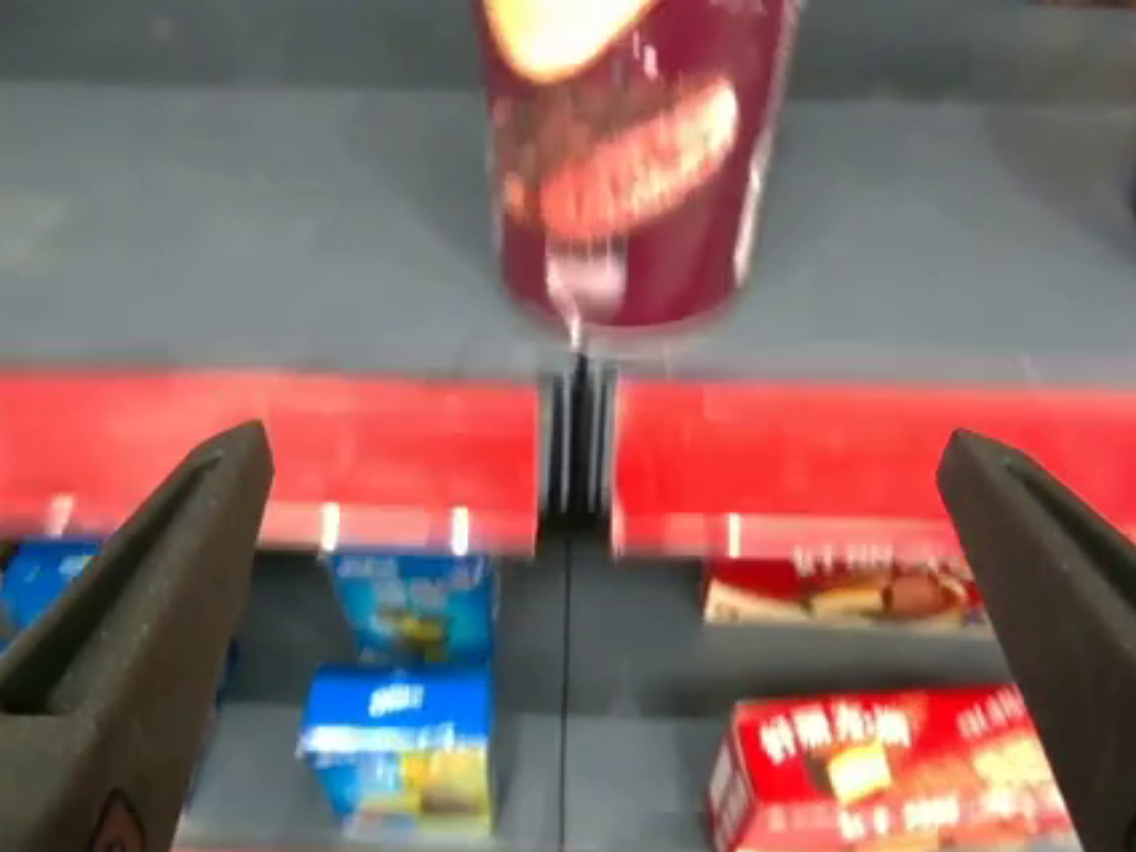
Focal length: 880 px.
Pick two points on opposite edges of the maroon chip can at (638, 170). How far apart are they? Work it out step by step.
Physical span ≈ 6.2 cm
Edge pixels: (490, 170), (765, 170)
Span in the image = 765 − 490 = 275 px
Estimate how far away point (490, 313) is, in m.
0.228
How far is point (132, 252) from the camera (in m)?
0.245
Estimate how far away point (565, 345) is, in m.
0.220
